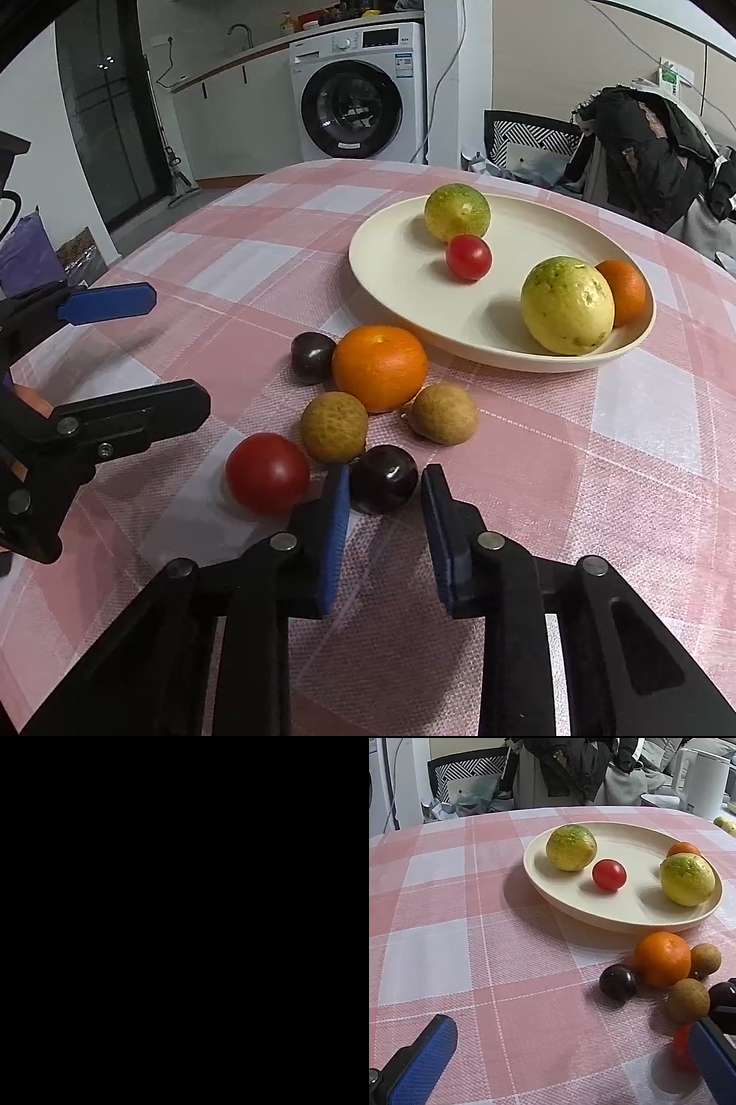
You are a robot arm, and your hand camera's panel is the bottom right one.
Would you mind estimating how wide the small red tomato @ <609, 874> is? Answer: Approximately 3.3 cm
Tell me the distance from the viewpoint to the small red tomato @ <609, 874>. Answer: Approximately 25.4 cm
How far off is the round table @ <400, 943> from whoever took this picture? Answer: Approximately 21.2 cm
